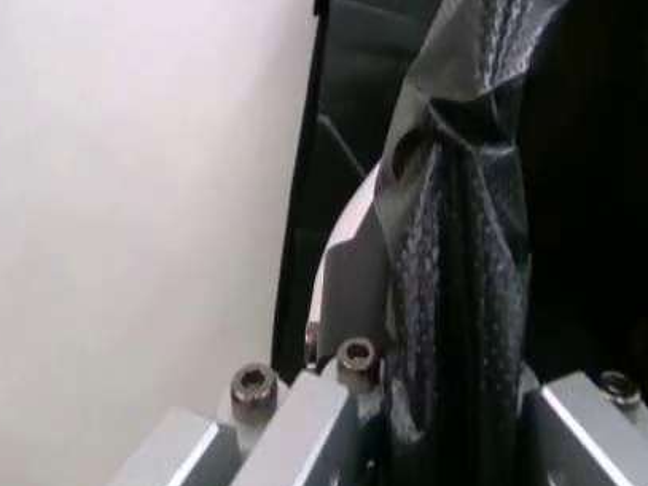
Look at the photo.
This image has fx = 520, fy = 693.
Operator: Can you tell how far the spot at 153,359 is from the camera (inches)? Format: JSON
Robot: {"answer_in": 17.0}
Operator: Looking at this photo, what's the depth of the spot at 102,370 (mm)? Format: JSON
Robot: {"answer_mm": 429}
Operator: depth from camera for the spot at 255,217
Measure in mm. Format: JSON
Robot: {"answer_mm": 412}
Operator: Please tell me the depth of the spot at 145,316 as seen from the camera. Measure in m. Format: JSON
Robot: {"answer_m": 0.422}
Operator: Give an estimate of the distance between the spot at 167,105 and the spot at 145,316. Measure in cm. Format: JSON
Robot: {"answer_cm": 12.9}
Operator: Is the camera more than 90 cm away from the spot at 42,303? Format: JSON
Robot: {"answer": false}
